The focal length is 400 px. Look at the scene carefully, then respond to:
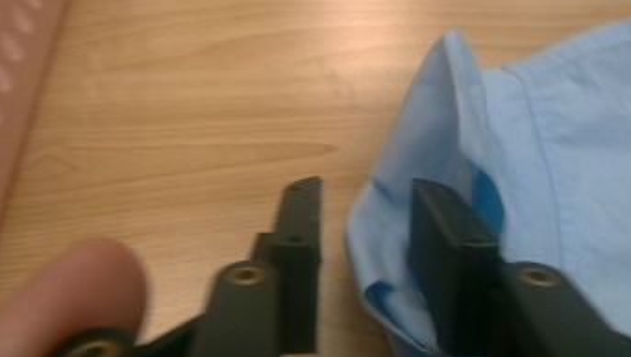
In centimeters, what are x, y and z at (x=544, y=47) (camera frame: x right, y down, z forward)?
(10.9, -6.2, 18.7)

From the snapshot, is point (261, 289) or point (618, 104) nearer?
point (261, 289)

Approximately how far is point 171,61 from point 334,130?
77 millimetres

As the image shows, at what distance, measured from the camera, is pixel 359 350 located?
115mm

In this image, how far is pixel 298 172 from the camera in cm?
14.7

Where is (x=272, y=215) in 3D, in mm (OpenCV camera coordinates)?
(-14, 13, 137)

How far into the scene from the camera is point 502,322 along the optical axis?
0.066 metres

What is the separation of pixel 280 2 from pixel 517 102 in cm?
11.9

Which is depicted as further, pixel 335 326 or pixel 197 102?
pixel 197 102

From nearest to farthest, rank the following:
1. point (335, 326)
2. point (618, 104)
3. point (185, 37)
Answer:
point (335, 326)
point (618, 104)
point (185, 37)

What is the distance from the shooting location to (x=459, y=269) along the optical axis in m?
0.070

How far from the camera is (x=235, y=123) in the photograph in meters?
0.158

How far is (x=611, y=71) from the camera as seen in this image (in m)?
0.165

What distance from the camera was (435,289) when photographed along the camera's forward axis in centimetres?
7.9

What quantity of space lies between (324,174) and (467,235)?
7.9cm

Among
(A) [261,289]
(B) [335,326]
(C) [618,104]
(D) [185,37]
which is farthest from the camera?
(D) [185,37]

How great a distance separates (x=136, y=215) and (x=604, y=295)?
142 millimetres

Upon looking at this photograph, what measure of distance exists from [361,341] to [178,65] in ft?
0.436

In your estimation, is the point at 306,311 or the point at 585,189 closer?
the point at 306,311

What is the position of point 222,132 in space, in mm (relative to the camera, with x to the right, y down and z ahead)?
(-35, -18, 156)

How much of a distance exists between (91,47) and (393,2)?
0.141m

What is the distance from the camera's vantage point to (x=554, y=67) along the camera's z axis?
6.62 inches

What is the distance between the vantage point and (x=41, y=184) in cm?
14.2
